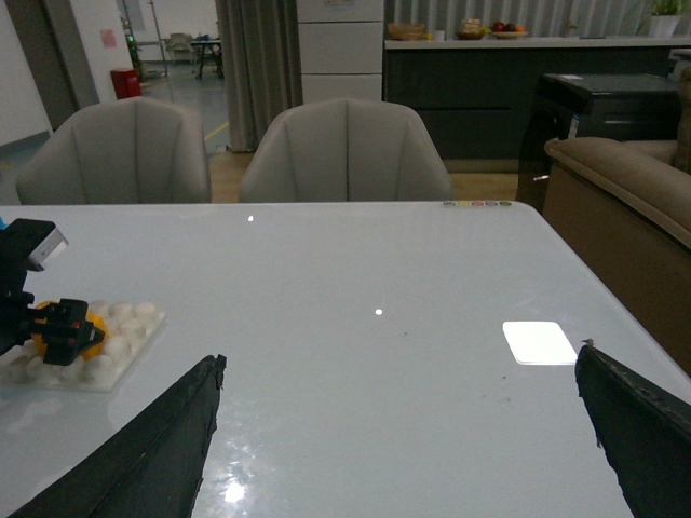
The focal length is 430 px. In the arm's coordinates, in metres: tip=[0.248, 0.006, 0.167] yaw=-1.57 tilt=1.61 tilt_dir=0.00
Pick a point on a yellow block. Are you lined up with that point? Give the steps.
Yellow block: pixel (97, 336)
Where the gripper would land, going straight down: below the image
Gap right in the image ≈ -0.278 m
Gap up in the image ≈ 0.287 m
Image right, in the arm's axes = (cos(yaw), sin(yaw)) = (cos(-1.57), sin(-1.57)) = (0.001, -1.000)
Image up, in the arm's axes = (-sin(yaw), cos(yaw)) = (1.000, 0.001)
Move = gap right × image right + gap up × image up = -0.278 × (0.001, -1.000) + 0.287 × (1.000, 0.001) = (0.287, 0.278) m
Target = tip + move = (0.248, 0.006) + (0.287, 0.278) = (0.535, 0.284) m
Length of the move = √(0.287² + 0.278²) = 0.400 m
Lined up (within 0.02 m)? 0.400 ≥ 0.02, so no
